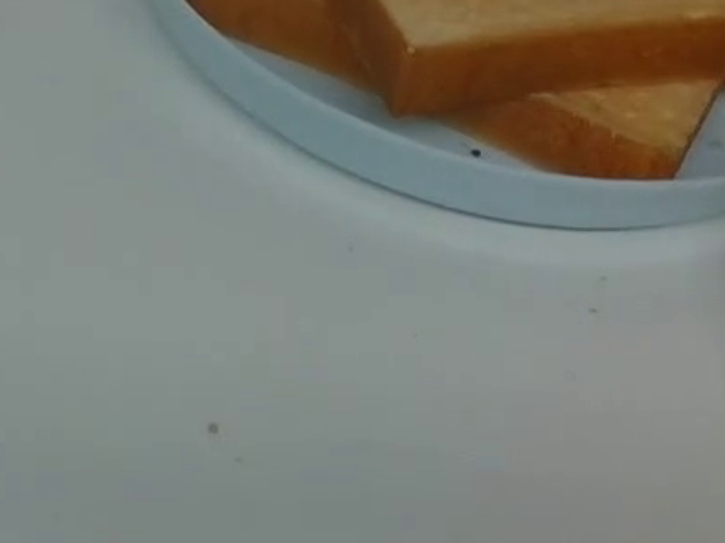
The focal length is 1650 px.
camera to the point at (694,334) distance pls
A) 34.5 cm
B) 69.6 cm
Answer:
A)
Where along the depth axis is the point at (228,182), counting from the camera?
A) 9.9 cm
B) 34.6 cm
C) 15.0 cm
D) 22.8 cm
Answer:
B)
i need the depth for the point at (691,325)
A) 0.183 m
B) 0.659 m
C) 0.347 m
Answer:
C)
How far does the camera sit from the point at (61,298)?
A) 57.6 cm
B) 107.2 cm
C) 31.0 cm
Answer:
C)
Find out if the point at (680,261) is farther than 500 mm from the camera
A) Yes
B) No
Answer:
B)
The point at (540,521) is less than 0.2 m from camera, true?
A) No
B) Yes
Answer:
A)
